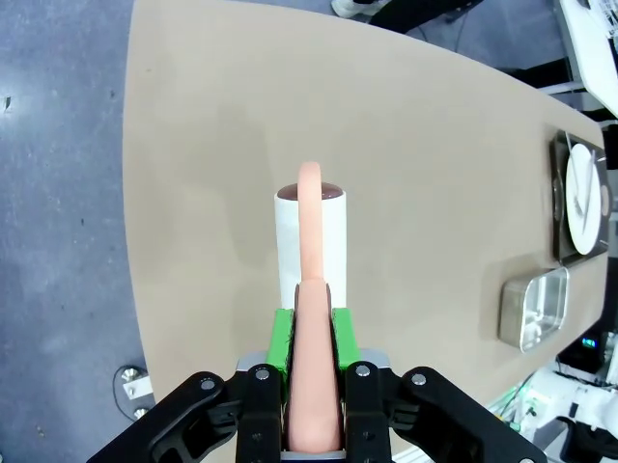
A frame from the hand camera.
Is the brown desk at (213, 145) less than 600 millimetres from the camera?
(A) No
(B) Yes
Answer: (B) Yes
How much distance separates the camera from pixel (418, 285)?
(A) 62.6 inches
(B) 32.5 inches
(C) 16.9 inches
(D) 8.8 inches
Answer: (C) 16.9 inches
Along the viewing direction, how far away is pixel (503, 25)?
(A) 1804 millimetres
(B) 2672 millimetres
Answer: (A) 1804 millimetres
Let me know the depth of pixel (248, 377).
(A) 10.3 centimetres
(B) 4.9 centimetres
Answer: (A) 10.3 centimetres
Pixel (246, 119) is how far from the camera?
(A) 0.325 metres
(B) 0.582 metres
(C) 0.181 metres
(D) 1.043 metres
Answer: (A) 0.325 metres
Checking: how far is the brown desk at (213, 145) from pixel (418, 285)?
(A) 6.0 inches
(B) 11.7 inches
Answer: (B) 11.7 inches
